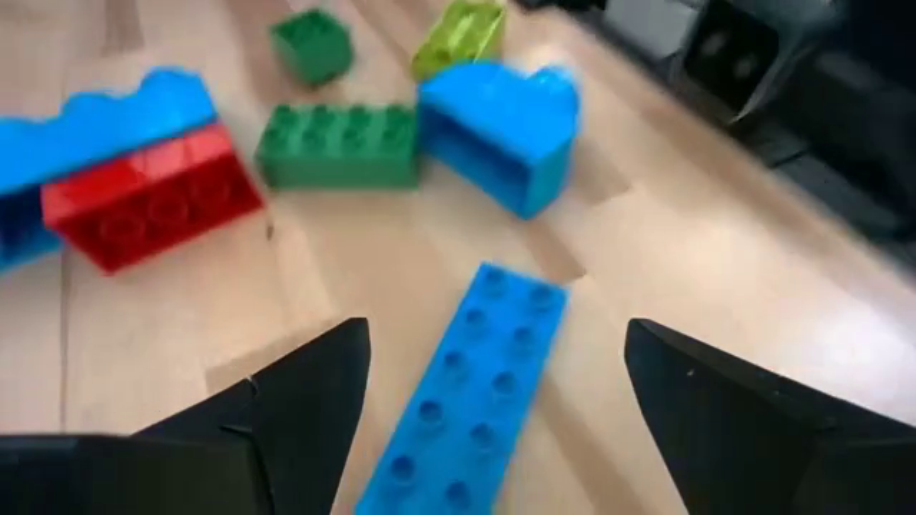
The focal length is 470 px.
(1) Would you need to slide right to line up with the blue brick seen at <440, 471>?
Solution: No
